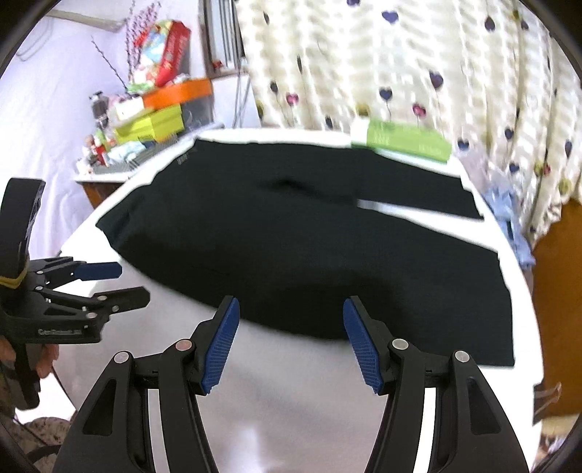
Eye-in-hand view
**Question:** How far does the flat green cardboard box @ (407, 142) lie from the point of view of this shot (inches)?
**Answer:** about 15.8 inches

**Question:** Determine whether pixel (274, 106) is located at a distance greater than 9.4 inches from the camera.
**Answer:** yes

**Question:** Please tell me the depth of pixel (414, 274) as seen from the camera. Measure in inches.
**Answer:** about 7.2 inches

**Question:** Depth reading at pixel (135, 160) (inches)?
**Answer:** about 20.0 inches

**Question:** How much more distant than pixel (302, 287) is pixel (388, 151) (inches)?
**Answer:** about 9.7 inches

**Question:** In this picture, how far from the camera is pixel (477, 190) (inches)?
**Answer:** about 18.9 inches

**Question:** Depth estimate for pixel (347, 361), please. Measure in inches.
**Answer:** about 5.6 inches

